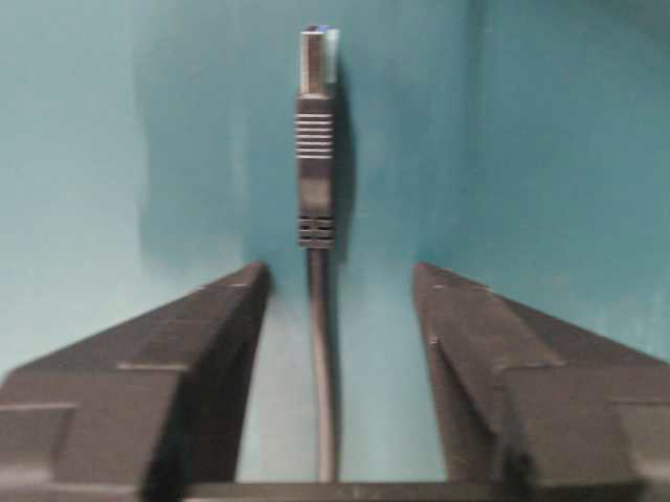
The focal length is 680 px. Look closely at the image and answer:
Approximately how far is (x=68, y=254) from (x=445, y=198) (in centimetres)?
8.9

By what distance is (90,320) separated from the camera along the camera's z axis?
16.8 centimetres

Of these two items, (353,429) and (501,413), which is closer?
(501,413)

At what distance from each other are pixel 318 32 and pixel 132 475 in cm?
9.0

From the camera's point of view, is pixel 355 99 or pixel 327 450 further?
pixel 327 450

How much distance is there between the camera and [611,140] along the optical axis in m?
0.150

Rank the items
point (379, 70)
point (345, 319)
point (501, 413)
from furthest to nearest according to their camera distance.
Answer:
point (345, 319), point (379, 70), point (501, 413)

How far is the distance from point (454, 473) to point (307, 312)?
0.055 meters

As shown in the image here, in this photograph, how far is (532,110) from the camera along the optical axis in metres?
0.147

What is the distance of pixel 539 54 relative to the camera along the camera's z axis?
14.3cm

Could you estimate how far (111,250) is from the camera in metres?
0.161

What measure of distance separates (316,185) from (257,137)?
0.73 inches

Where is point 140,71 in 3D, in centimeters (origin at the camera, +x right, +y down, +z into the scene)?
(-4.1, -4.0, 14.5)

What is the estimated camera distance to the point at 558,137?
0.150m

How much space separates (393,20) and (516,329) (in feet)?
0.236

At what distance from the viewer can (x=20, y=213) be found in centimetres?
15.8

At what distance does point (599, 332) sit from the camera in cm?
16.7

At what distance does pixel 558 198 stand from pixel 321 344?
6.5cm

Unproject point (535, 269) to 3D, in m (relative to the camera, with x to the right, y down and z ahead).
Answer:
(0.048, 0.002, 0.161)

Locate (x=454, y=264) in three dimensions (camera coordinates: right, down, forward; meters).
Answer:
(0.029, 0.001, 0.161)

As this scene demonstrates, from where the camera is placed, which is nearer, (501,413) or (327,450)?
(501,413)

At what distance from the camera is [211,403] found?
0.115 meters

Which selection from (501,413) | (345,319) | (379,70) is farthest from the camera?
(345,319)
